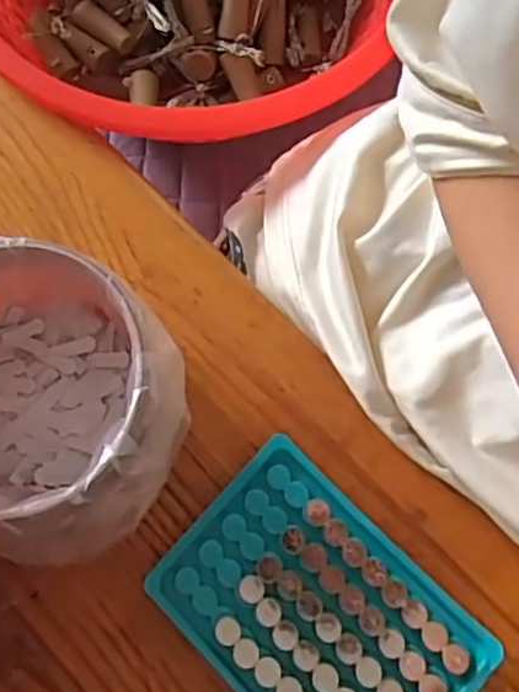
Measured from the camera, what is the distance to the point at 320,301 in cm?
38.5

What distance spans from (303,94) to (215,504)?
22.9cm

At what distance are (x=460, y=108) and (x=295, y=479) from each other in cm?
18.9

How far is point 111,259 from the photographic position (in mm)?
395

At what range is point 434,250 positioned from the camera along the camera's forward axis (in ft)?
1.18

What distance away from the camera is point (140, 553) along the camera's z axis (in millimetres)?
366

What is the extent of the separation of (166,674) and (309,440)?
12.3 centimetres

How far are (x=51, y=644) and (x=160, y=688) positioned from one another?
54 mm

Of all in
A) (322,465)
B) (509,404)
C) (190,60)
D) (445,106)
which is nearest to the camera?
(445,106)

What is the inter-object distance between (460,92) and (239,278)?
0.16 meters

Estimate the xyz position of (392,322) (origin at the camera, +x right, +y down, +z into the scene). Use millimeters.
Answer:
(66, -15, 377)

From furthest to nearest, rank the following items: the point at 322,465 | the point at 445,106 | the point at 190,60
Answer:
the point at 190,60 > the point at 322,465 > the point at 445,106

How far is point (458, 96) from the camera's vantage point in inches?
11.09

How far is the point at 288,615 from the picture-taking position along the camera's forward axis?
35.3 cm

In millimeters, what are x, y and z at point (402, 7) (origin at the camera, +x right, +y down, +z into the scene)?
(60, -141, 287)

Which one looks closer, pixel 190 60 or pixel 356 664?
pixel 356 664

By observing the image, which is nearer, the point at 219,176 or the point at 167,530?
the point at 167,530

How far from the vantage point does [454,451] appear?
362mm

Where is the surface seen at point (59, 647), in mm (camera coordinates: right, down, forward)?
(-94, 135, 359)

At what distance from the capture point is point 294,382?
0.39m

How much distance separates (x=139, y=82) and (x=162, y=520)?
0.30 meters

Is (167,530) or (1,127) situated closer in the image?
(167,530)

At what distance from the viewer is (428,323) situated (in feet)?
1.20
